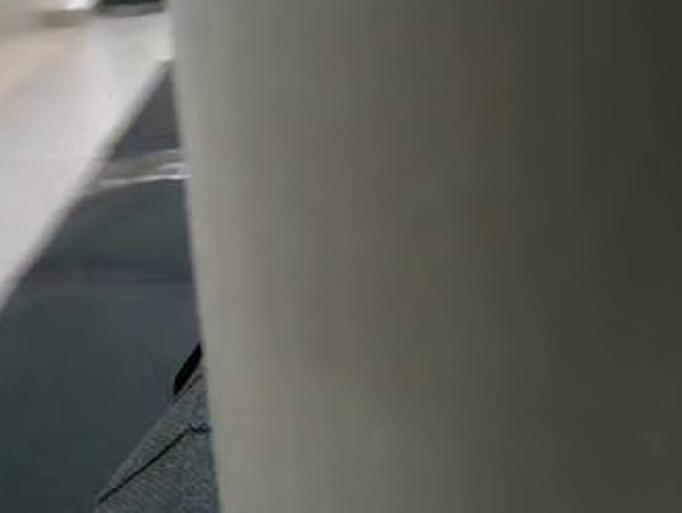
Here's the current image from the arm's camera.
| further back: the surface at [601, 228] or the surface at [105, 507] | the surface at [105, 507] |
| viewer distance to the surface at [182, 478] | 0.070 meters |
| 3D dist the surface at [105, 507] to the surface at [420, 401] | 0.034 meters |
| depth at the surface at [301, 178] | 0.047 meters |
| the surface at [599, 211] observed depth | 0.041 meters |
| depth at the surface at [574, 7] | 0.038 meters |
